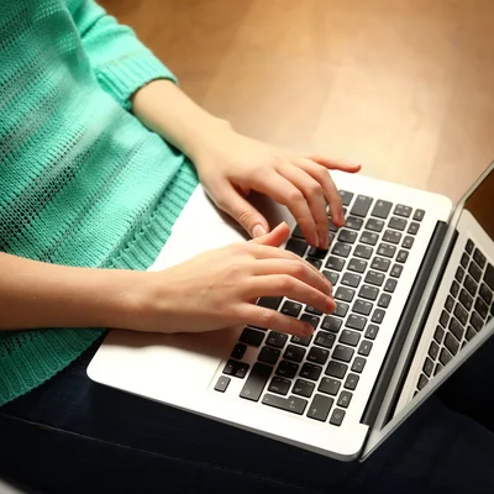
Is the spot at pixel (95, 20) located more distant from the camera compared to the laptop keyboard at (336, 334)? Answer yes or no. Yes
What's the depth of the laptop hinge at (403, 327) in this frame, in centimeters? Around 114.8 cm
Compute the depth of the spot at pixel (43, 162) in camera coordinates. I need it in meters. Around 1.165 m
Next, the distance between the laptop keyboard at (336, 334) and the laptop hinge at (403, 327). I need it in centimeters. Around 6.5 cm
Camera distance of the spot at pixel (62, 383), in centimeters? Around 113.3 cm
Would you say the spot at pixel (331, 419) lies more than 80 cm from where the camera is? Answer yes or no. Yes
